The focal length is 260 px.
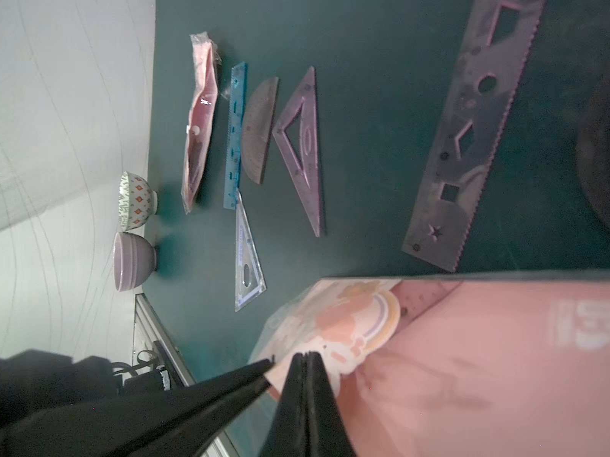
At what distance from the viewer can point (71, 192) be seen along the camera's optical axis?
545 millimetres

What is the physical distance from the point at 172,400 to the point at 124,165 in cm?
67.1

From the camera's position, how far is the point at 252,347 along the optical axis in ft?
0.91

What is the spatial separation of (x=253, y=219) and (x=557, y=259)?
23.4cm

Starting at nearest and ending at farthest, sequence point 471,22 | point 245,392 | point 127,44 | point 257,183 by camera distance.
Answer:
point 245,392 < point 471,22 < point 257,183 < point 127,44

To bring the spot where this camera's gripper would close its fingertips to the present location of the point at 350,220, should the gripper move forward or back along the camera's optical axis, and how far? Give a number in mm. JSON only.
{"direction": "forward", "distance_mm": 93}

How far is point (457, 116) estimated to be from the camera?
14.2 cm

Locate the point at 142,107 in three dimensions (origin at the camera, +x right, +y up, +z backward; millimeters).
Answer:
(-388, 269, -598)

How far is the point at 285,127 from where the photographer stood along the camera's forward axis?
0.799 ft

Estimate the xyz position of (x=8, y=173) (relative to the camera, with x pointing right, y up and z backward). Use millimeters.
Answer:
(-571, 100, -478)

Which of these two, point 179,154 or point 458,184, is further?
point 179,154

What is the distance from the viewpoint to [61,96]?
505mm

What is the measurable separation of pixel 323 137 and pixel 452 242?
0.12 m

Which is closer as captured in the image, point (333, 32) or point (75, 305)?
point (333, 32)

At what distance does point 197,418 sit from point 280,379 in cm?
3.1

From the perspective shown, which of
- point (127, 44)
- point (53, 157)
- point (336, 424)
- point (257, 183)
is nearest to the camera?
point (336, 424)

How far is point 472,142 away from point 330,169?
0.10 m

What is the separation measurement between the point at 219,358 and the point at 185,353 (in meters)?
0.12

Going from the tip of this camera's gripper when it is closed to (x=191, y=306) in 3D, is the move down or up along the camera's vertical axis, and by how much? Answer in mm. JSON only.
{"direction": "down", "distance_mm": 64}

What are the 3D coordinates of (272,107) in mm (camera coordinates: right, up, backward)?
(-33, 115, -258)

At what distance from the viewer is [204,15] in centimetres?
38.5

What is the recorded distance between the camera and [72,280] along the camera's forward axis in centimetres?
57.7

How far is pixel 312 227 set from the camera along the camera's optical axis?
0.22m

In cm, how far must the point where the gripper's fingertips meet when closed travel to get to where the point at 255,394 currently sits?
2.3

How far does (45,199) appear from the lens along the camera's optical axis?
0.52 meters

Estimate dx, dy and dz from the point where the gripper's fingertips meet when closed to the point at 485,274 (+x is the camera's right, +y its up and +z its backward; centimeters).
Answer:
(9.2, 2.8, -3.5)

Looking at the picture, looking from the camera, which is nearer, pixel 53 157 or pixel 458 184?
pixel 458 184
